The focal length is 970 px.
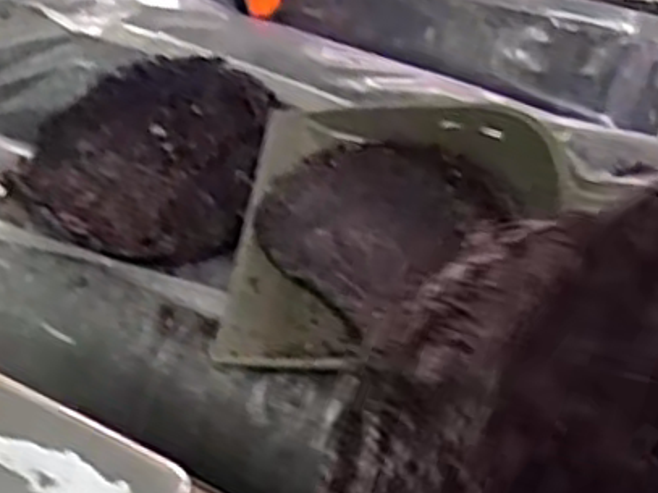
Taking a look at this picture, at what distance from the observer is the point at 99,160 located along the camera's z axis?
774mm

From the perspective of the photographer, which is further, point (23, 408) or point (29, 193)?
point (29, 193)

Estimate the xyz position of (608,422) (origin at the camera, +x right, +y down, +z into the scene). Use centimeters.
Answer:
(8.1, 5.1, 27.9)

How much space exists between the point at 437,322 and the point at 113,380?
43.1 centimetres

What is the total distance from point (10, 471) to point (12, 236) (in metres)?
0.26

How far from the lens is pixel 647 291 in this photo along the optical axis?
0.29 m

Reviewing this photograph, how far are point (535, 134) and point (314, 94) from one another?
192 mm

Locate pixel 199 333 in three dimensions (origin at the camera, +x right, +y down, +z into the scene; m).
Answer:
(-0.090, 0.061, 0.683)

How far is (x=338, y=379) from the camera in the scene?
0.64 metres

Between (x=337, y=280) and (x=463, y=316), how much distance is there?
334mm

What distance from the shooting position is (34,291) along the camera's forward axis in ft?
2.40

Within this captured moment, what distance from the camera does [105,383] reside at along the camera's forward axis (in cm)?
69.6

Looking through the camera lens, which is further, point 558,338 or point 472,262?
point 472,262

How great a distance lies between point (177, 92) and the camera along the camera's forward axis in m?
0.81

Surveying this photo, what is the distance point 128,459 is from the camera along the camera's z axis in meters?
0.50

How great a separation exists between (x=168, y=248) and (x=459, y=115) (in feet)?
0.76

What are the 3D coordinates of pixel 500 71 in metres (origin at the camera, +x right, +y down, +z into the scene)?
(0.154, -0.158, 0.864)

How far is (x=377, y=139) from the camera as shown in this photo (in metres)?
0.74

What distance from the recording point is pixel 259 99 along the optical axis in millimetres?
777

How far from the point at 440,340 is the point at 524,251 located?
5.1 centimetres

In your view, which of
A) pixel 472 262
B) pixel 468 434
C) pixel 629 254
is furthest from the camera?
pixel 472 262

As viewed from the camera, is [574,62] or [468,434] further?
[574,62]

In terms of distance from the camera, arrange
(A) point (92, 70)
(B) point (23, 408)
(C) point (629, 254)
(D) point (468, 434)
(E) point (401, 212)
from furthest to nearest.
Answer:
(A) point (92, 70) > (E) point (401, 212) > (B) point (23, 408) > (C) point (629, 254) > (D) point (468, 434)
